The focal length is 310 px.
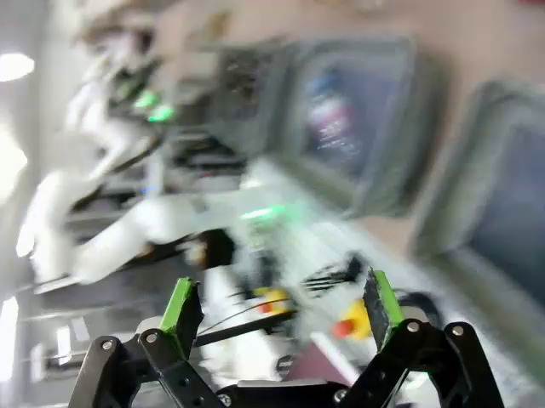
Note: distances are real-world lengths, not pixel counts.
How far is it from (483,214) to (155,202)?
2.597 feet

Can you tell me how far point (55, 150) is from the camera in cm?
434.8

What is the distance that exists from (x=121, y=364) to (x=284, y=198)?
2.785 feet

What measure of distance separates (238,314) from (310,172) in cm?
74.8

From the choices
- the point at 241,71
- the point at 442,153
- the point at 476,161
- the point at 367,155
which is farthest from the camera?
the point at 241,71

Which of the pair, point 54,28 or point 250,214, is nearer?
point 250,214

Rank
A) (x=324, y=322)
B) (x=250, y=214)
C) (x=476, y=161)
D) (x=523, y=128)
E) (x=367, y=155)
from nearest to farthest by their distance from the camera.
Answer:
(x=523, y=128)
(x=476, y=161)
(x=367, y=155)
(x=324, y=322)
(x=250, y=214)

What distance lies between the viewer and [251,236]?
1.010 meters

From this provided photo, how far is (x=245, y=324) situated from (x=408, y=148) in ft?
1.720

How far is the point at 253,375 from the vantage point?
101.7 cm

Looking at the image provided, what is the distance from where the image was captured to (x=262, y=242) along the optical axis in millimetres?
1016

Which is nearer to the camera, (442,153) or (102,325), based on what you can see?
(442,153)

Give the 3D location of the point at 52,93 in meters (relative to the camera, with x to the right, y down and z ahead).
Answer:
(-3.703, -1.971, 4.025)

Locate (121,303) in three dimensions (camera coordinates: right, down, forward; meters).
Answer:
(-2.245, 1.386, 4.089)

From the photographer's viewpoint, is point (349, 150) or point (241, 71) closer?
point (349, 150)

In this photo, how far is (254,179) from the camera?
3.490ft

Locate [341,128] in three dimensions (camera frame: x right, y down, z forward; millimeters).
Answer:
(116, -138, 506)

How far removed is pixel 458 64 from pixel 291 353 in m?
0.869

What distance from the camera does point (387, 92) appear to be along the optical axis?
41.6 cm

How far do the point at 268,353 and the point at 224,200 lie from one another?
1.670 feet

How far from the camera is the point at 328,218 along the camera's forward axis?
773 millimetres

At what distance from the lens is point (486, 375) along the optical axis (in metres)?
0.070

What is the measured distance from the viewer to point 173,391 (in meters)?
0.078
